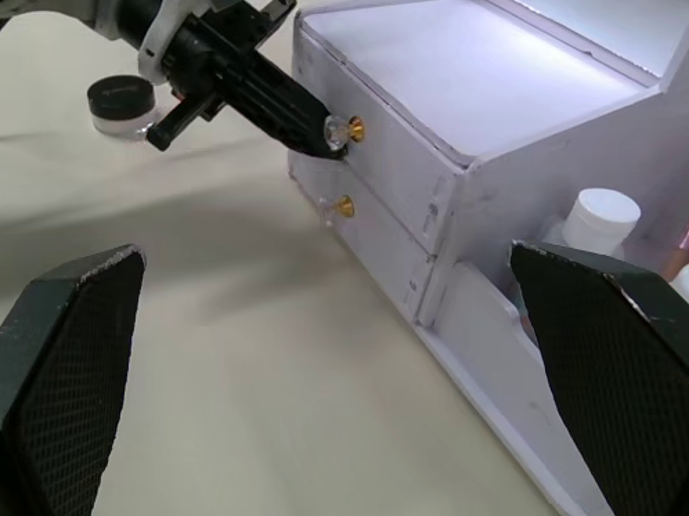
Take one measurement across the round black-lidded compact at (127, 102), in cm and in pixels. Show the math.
Actual size ~ 5.3 cm
Edge pixels: (123, 139), (130, 76)
Apparent size = sqrt((130 - 123)**2 + (139 - 76)**2) = 63 px
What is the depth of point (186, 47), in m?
0.267
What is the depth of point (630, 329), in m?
0.069
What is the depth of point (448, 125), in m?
0.240
